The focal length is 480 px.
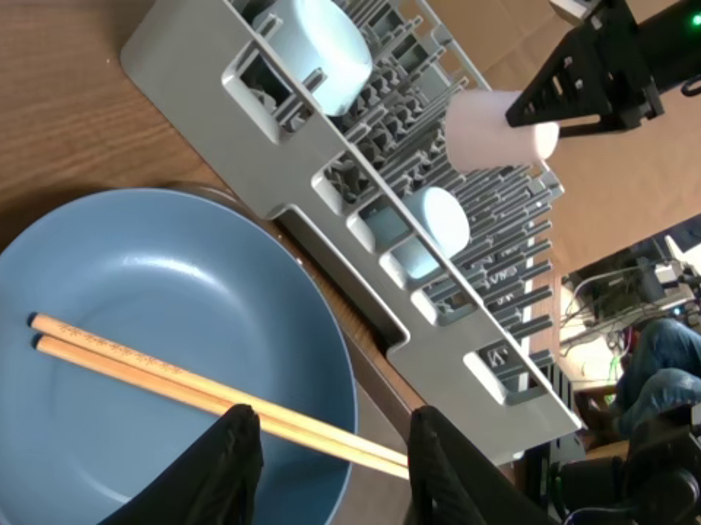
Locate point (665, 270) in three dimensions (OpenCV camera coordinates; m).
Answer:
(1.821, 0.047, 2.799)

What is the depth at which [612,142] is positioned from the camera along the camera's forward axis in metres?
0.811

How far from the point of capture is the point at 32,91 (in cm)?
28.5

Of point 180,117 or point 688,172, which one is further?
point 688,172

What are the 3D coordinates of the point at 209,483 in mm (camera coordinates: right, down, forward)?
(-20, 31, 66)

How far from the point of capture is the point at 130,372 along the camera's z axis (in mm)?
228

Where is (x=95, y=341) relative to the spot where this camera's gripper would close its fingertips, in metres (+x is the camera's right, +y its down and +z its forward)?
(-0.119, 0.005, 0.129)

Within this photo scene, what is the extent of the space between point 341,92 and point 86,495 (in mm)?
352

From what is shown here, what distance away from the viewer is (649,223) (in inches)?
33.71

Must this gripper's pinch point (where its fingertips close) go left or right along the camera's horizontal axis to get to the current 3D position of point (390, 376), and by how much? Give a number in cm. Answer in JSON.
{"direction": "right", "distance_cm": 3.9}

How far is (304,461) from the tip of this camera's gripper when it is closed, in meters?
0.197

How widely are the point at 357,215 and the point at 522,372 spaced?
0.603ft

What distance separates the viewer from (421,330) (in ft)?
1.276

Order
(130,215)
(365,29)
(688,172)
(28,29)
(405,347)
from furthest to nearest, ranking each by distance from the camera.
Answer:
1. (688,172)
2. (365,29)
3. (405,347)
4. (28,29)
5. (130,215)

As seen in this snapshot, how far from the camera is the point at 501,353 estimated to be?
15.47 inches

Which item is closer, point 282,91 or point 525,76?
point 282,91

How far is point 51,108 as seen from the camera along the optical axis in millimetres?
289

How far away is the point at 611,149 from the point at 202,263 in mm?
772

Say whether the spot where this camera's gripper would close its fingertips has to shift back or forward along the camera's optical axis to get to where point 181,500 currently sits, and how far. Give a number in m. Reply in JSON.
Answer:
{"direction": "back", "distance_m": 0.037}

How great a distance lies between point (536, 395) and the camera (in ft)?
1.266

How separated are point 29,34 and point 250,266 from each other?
0.213 meters

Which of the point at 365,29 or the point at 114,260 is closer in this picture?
the point at 114,260

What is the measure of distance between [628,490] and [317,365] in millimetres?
315

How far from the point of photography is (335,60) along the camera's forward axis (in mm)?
396

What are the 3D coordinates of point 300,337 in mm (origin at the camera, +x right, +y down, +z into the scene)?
(-33, 49, 310)

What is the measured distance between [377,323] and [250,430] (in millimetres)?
317

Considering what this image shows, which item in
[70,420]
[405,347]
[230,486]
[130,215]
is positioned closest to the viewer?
[230,486]
